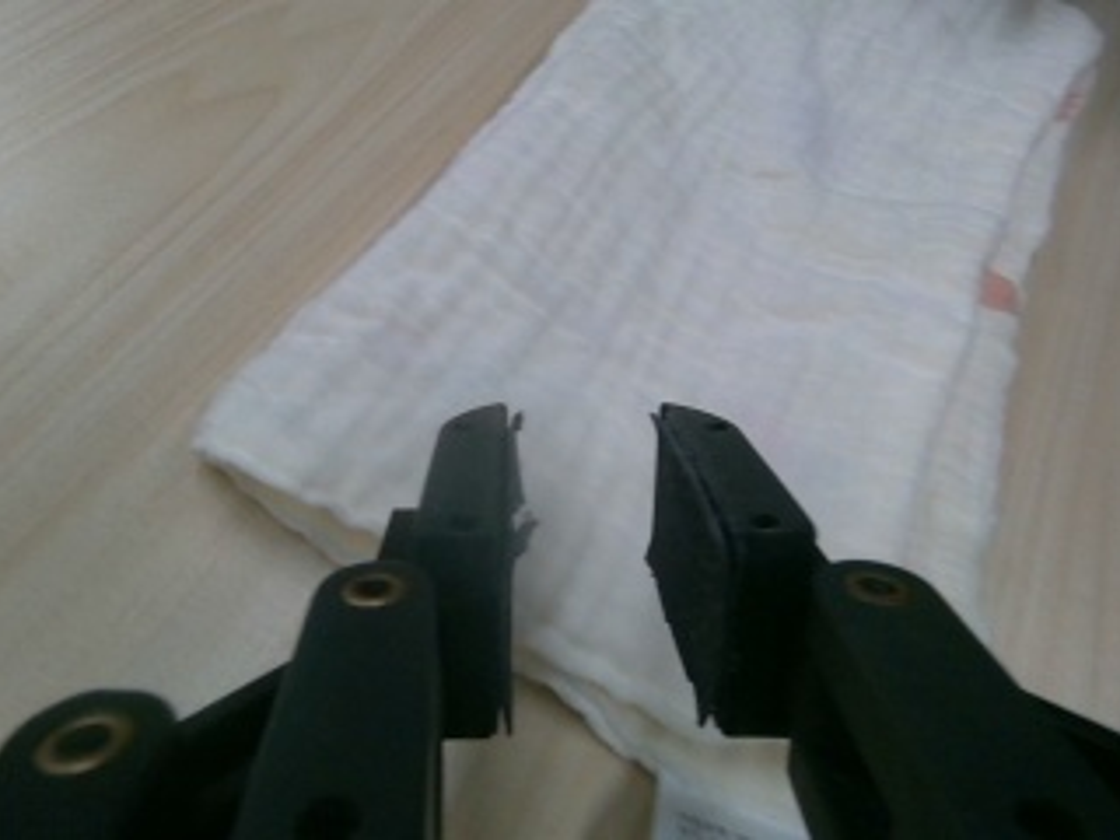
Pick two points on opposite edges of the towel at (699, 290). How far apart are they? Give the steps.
Actual size ≈ 15.7 cm
Opposite edges: (507, 107), (977, 556)
Size in pixels = √((977 - 507)² + (556 - 107)²) = 650 px
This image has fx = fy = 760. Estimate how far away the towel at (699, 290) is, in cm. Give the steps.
Depth = focal length · actual size / size in pixels = 760 · 15.7 / 650 = 18.4 cm
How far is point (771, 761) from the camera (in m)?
0.131
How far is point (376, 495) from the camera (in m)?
0.145
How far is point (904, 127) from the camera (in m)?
0.226
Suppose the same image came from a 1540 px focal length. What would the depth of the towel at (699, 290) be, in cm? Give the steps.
Depth = focal length · actual size / size in pixels = 1540 · 15.7 / 650 = 37.2 cm
